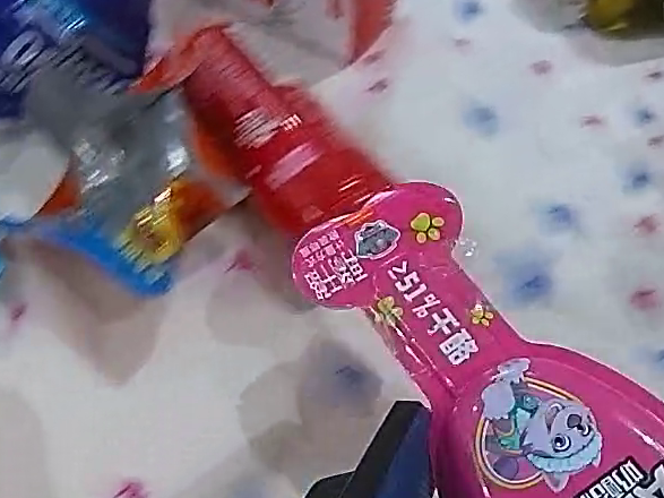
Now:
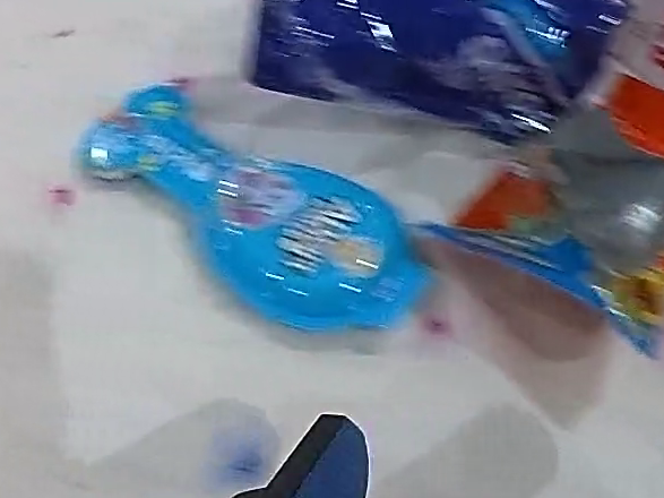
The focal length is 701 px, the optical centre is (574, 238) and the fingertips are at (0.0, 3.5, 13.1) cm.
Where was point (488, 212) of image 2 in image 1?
[64, 192]
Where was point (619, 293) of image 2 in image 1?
[130, 239]
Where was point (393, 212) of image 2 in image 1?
out of view
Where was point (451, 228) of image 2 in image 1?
[29, 217]
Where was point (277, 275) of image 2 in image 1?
out of view
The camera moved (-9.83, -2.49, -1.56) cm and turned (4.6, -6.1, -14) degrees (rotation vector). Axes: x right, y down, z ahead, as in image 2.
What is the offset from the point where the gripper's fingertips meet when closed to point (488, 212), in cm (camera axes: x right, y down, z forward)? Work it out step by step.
Match in image 1: (64, 192)
Lens distortion: too large to triangulate
Estimated depth ≈ 18.8 cm
Right of the camera = (x - centre x) × depth / focal length = (488 - 574) × 18.8 / 701 = -2.3 cm
Down from the camera = (y - centre y) × depth / focal length = (212 - 238) × 18.8 / 701 = -0.7 cm
From the fingertips = (right, down, depth) - fingertips = (-2.3, -0.7, 18.8) - (0.0, 3.5, 13.1) = (-2.3, -4.2, 5.7) cm
Between the fingers? no
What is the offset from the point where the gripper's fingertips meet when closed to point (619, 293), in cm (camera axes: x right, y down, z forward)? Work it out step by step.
Match in image 1: (130, 239)
Lens distortion: too large to triangulate
Estimated depth ≈ 16.7 cm
Right of the camera = (x - centre x) × depth / focal length = (619 - 574) × 16.7 / 701 = 1.1 cm
Down from the camera = (y - centre y) × depth / focal length = (293 - 238) × 16.7 / 701 = 1.3 cm
From the fingertips = (right, down, depth) - fingertips = (1.1, 1.3, 16.7) - (0.0, 3.5, 13.1) = (1.1, -2.2, 3.6) cm
Between the fingers? no
